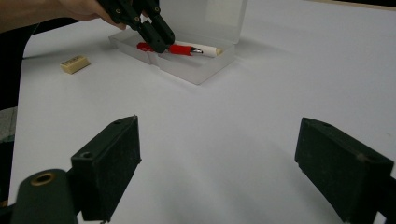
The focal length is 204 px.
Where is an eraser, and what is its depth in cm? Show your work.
Location: (74, 64)
Edges: (63, 69), (86, 59)
Span in pixels = sqrt((86 - 63)^2 + (69 - 59)^2) = 25 px
Physical span ≈ 3.5 cm
Distance = focal length * physical span / span in pixels = 204 * 3.5 / 25 = 28.6 cm
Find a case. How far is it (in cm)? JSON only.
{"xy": [196, 74], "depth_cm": 21.9}
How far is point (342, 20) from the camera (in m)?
0.305
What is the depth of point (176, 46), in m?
0.261
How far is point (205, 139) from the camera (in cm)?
16.7
